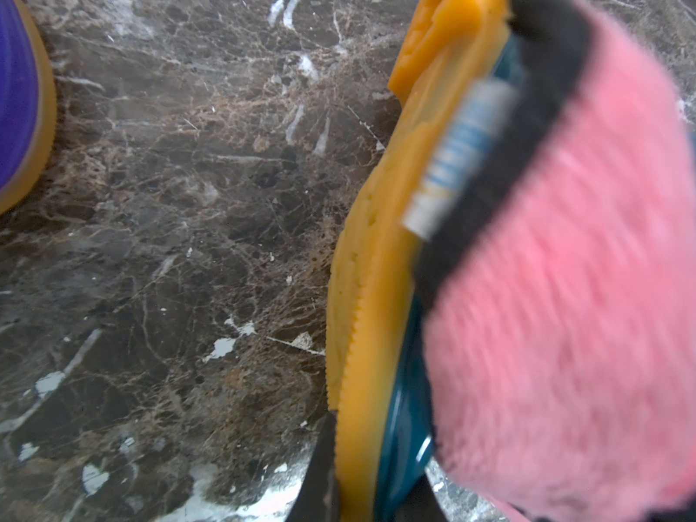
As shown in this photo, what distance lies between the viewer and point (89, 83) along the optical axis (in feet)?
0.470

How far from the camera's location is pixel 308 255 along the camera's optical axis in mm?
152

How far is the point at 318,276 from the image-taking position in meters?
0.151

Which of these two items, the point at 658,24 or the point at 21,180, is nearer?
the point at 21,180

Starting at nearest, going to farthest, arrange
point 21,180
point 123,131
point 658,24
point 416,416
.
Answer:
point 416,416 < point 21,180 < point 123,131 < point 658,24

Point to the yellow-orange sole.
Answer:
(367, 280)

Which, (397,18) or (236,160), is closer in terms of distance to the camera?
(236,160)

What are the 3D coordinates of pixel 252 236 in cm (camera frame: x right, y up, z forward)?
(-4.7, 1.1, 14.8)

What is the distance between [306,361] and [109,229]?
0.104m

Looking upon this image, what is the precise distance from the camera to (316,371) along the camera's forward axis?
5.67 inches

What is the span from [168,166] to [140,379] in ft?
0.299

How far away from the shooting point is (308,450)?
0.452ft

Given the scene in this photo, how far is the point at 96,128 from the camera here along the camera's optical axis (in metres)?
0.141

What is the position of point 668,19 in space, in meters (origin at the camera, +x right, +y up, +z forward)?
(0.303, 0.214, 0.260)

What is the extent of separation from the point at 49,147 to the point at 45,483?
124 millimetres

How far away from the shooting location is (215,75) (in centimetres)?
15.7

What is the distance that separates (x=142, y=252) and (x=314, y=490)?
122mm

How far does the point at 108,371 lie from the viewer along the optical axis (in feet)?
0.417
